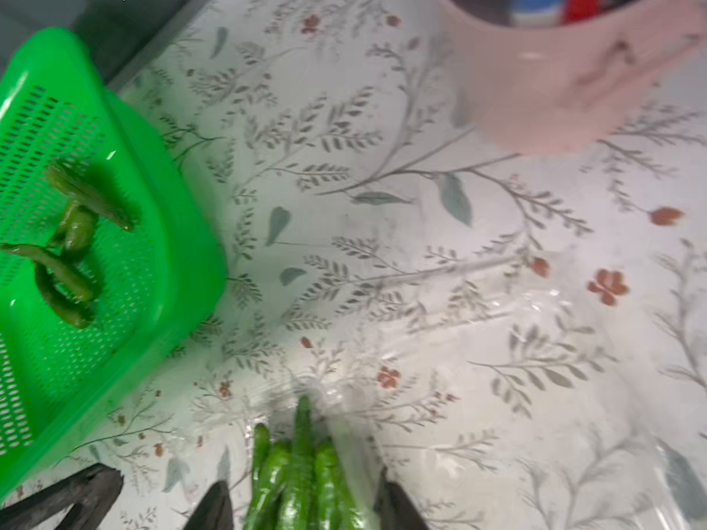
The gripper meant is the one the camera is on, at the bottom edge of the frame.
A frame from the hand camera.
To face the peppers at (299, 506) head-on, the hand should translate 0.7 centimeters to the left and 13.5 centimeters down.
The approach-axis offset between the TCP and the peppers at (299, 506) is 9.5 centimeters.
